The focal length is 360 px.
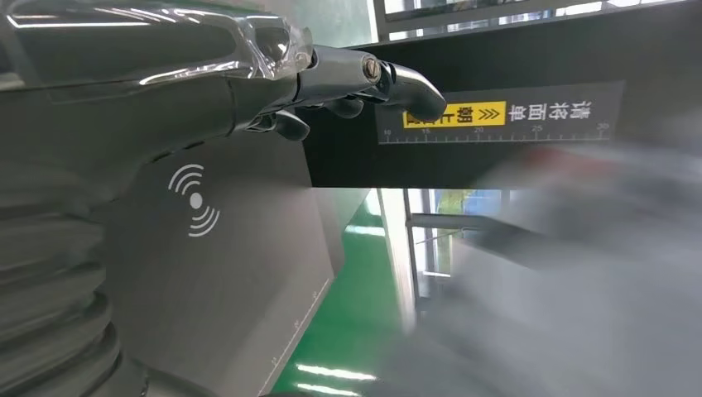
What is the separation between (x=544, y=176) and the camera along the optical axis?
0.851ft

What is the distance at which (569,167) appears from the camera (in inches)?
9.86

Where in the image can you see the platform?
[249,274]

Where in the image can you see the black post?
[497,158]
